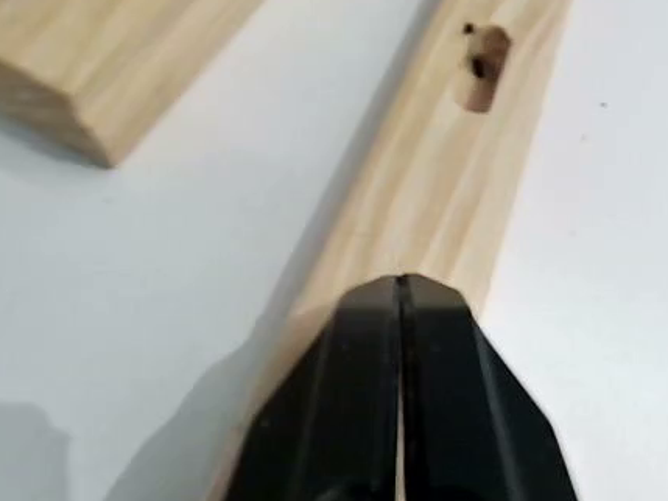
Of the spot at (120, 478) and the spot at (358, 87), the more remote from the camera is the spot at (358, 87).
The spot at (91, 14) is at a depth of 107mm.
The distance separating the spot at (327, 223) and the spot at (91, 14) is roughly 65mm.
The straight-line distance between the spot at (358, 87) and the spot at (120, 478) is 110mm.
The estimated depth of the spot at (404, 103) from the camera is 120mm.
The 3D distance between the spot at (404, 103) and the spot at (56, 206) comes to 84mm.
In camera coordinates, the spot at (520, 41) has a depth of 131mm.
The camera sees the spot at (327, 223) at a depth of 119mm.
